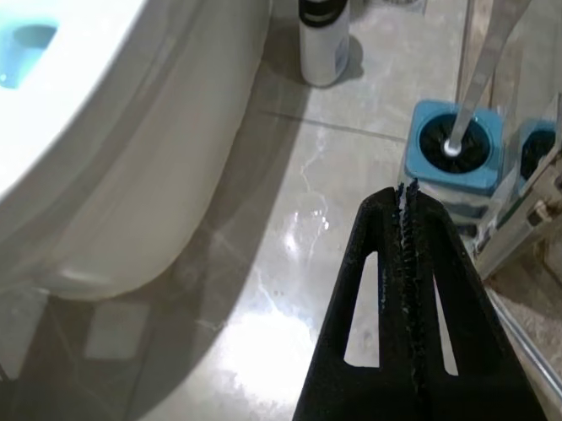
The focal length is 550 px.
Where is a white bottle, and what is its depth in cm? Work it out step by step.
Pixel: (323, 9)
Edge pixels: (297, 8), (349, 8)
Span in the image = 349 - 297 = 52 px
Real span: about 6.8 cm
Distance from the camera = focal length * real span / span in the image = 550 * 6.8 / 52 = 71.9 cm
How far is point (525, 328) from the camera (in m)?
0.659
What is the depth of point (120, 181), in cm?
49.2
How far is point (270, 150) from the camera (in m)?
0.776
